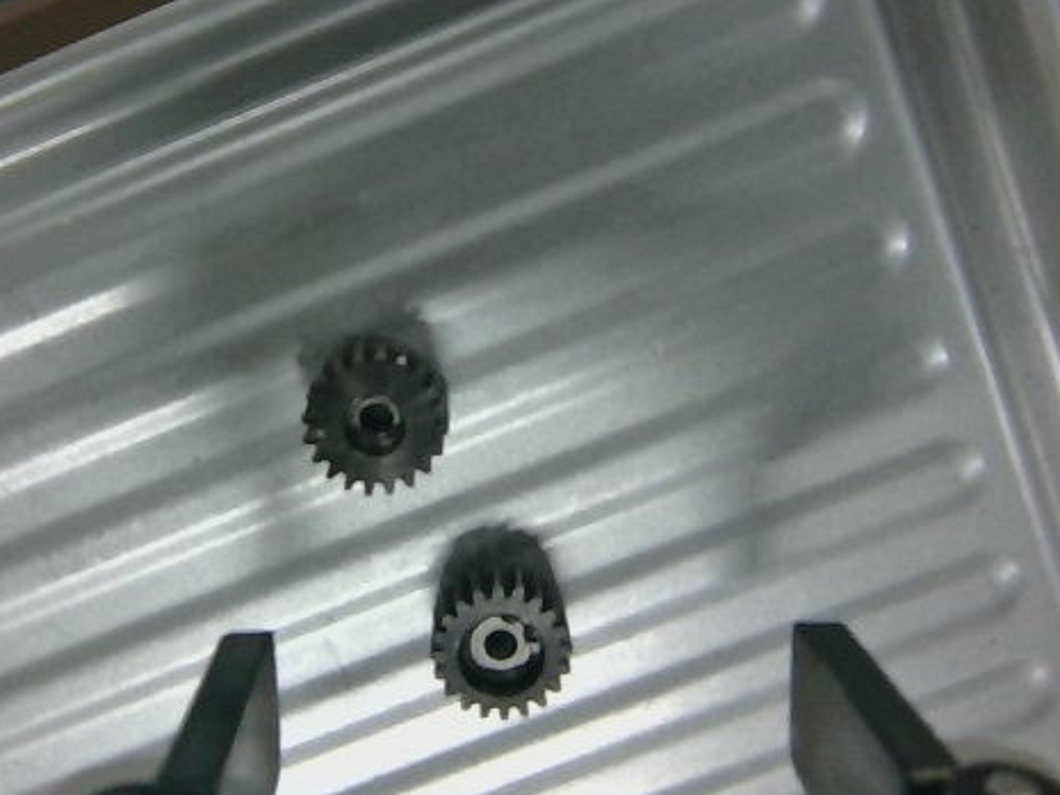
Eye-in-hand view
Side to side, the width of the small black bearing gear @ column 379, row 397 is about 2 cm.
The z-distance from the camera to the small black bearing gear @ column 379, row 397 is 15 cm.
